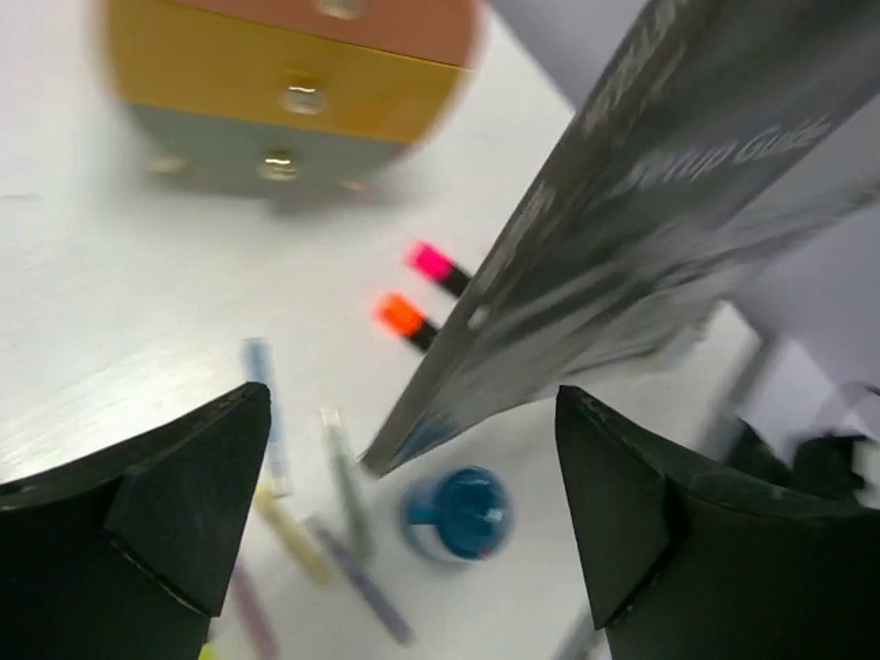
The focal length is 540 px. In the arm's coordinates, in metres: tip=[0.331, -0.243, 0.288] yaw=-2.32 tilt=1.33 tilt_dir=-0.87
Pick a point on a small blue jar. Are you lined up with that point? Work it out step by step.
Small blue jar: at (457, 514)
Where the gripper would land, going straight down: (406, 398)
Offset right in the image ≈ 0.122 m
Offset up in the image ≈ -0.008 m
Image right, in the arm's axes = (cos(yaw), sin(yaw)) = (cos(-2.32), sin(-2.32)) = (-0.681, -0.732)
Image up, in the arm's axes = (-sin(yaw), cos(yaw)) = (0.732, -0.681)
Move = offset right * image right + offset up * image up = 0.122 * (-0.681, -0.732) + (-0.008) * (0.732, -0.681) = (-0.089, -0.084) m
Target = tip + move = (0.331, -0.243) + (-0.089, -0.084) = (0.242, -0.327) m
Length of the move = sqrt((-0.089)^2 + (-0.084)^2) = 0.122 m
Lined up (within 0.02 m)? 0.122 >= 0.02, so no
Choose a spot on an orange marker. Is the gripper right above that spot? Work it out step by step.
Orange marker: at (399, 315)
Where the gripper would land, going straight down: (406, 398)
Offset right in the image ≈ 0.096 m
Offset up in the image ≈ 0.160 m
Image right, in the arm's axes = (cos(yaw), sin(yaw)) = (cos(-2.32), sin(-2.32)) = (-0.681, -0.732)
Image up, in the arm's axes = (-sin(yaw), cos(yaw)) = (0.732, -0.681)
Move = offset right * image right + offset up * image up = 0.096 * (-0.681, -0.732) + 0.160 * (0.732, -0.681) = (0.052, -0.179) m
Target = tip + move = (0.331, -0.243) + (0.052, -0.179) = (0.383, -0.422) m
Length of the move = sqrt(0.052^2 + (-0.179)^2) = 0.186 m
Lined up (within 0.02 m)? 0.186 >= 0.02, so no
